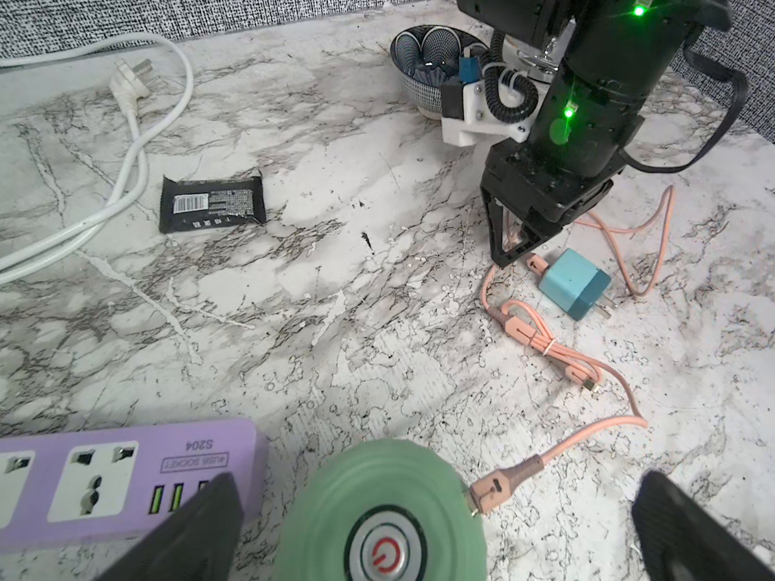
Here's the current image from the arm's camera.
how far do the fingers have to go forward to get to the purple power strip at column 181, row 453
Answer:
8.6 centimeters
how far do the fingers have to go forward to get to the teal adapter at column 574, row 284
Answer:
21.7 centimeters
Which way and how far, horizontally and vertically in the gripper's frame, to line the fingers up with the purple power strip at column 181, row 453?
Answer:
left: 13.4 centimeters, down: 9.4 centimeters
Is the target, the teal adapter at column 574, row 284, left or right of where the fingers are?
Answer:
right
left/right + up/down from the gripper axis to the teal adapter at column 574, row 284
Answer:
right: 11.6 centimeters, down: 7.0 centimeters
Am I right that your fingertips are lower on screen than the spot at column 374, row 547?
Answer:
no
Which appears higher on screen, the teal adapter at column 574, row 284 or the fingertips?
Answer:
the teal adapter at column 574, row 284
